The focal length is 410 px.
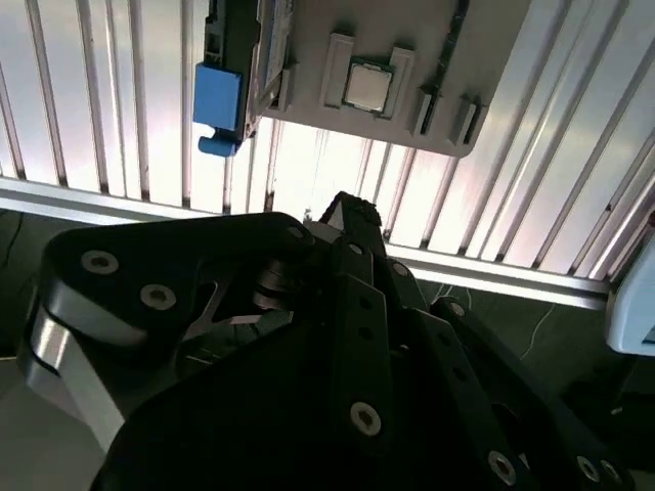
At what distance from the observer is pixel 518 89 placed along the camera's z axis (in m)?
0.330

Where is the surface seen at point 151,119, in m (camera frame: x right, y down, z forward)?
(-0.153, -0.110, 0.356)

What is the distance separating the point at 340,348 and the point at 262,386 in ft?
0.052

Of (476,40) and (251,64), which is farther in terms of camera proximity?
(476,40)

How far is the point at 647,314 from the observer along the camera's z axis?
0.392 meters

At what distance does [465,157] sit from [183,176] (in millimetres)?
259

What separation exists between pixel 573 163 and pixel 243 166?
299 millimetres

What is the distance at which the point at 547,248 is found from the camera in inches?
16.17

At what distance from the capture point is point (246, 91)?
7.44 inches

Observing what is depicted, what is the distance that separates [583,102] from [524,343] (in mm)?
1506

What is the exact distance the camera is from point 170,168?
380mm

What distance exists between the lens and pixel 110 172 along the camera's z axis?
384 mm

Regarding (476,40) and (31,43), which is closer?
(476,40)

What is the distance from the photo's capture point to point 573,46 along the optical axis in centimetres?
31.3

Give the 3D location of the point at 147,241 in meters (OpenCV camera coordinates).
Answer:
(-0.036, 0.000, 0.083)

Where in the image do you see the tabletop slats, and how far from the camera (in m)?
[103,102], 0.351 m

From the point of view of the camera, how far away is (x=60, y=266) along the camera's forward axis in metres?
0.068

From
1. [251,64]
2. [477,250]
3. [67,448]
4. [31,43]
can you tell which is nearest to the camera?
[251,64]
